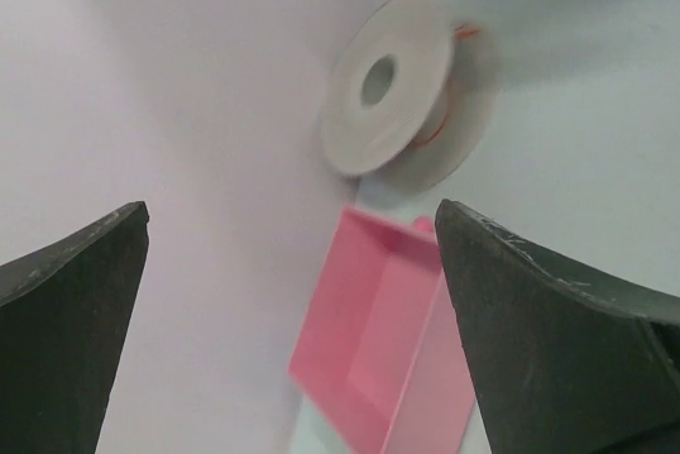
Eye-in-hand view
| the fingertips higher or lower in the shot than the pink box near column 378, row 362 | Higher. |
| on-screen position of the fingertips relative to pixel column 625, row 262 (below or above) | Above. |
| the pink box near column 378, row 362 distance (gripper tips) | 357 mm. |
